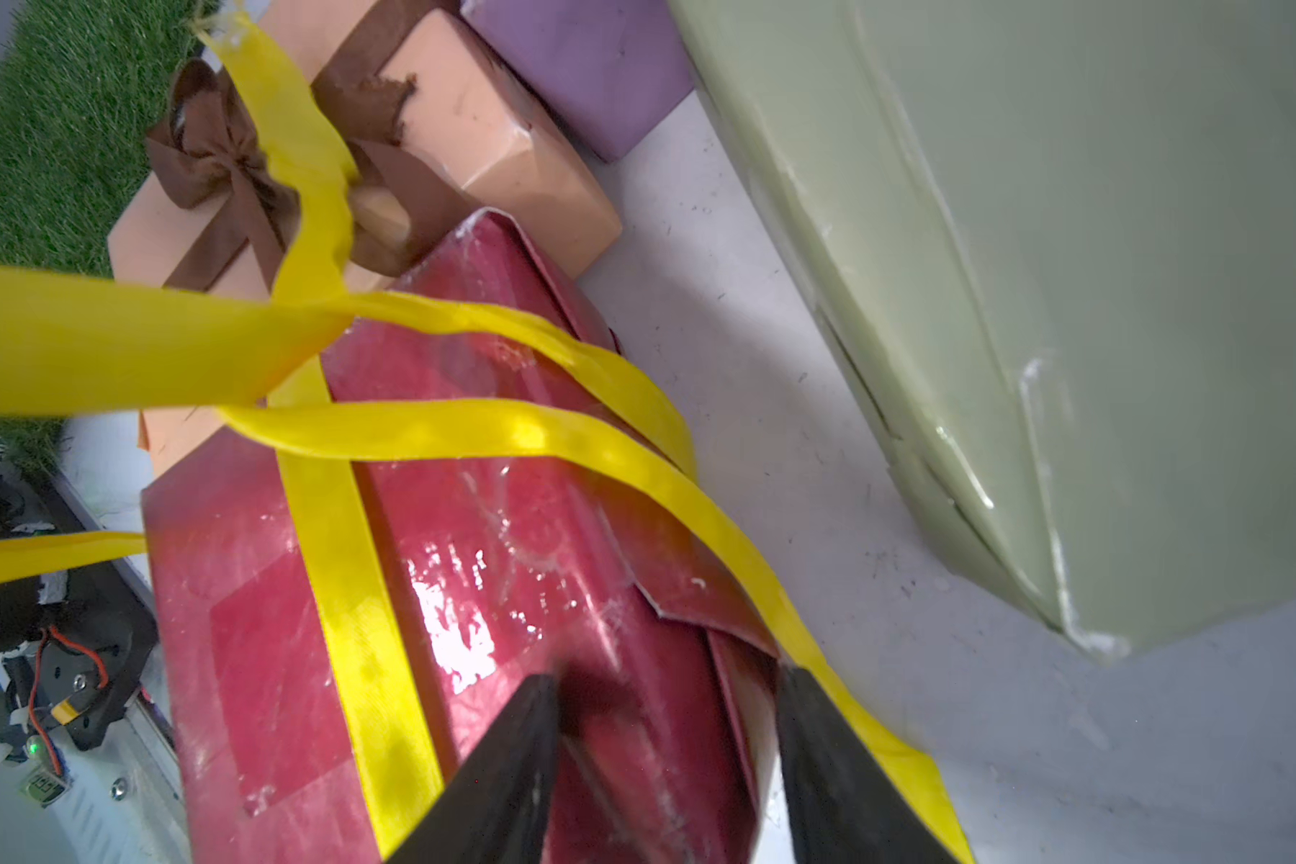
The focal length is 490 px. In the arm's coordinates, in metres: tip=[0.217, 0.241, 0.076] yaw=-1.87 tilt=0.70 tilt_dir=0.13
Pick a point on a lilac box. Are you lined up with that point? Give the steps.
Lilac box: at (596, 55)
Where the gripper would land if lowered straight down: (665, 699)
Gap right in the image ≈ -0.030 m
Gap up in the image ≈ 0.161 m
Image right, in the arm's axes = (cos(yaw), sin(yaw)) = (cos(-1.87), sin(-1.87)) = (-0.295, -0.956)
Image up, in the arm's axes = (-sin(yaw), cos(yaw)) = (0.956, -0.295)
Move = gap right × image right + gap up × image up = -0.030 × (-0.295, -0.956) + 0.161 × (0.956, -0.295) = (0.163, -0.019) m
Goal = tip + move = (0.217, 0.241) + (0.163, -0.019) = (0.380, 0.222) m
Distance to move = √(0.163² + (-0.019)²) = 0.164 m
Lined up (within 0.02 m)? 0.164 ≥ 0.02, so no
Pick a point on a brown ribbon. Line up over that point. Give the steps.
Brown ribbon: at (203, 142)
Where the gripper would land if lowered straight down: (665, 699)
Gap right in the image ≈ -0.160 m
Gap up in the image ≈ 0.145 m
Image right, in the arm's axes = (cos(yaw), sin(yaw)) = (cos(-1.87), sin(-1.87)) = (-0.295, -0.956)
Image up, in the arm's axes = (-sin(yaw), cos(yaw)) = (0.956, -0.295)
Move = gap right × image right + gap up × image up = -0.160 × (-0.295, -0.956) + 0.145 × (0.956, -0.295) = (0.186, 0.110) m
Goal = tip + move = (0.217, 0.241) + (0.186, 0.110) = (0.403, 0.351) m
Distance to move = √(0.186² + 0.110²) = 0.216 m
Lined up already (within 0.02 m)? 0.216 ≥ 0.02, so no
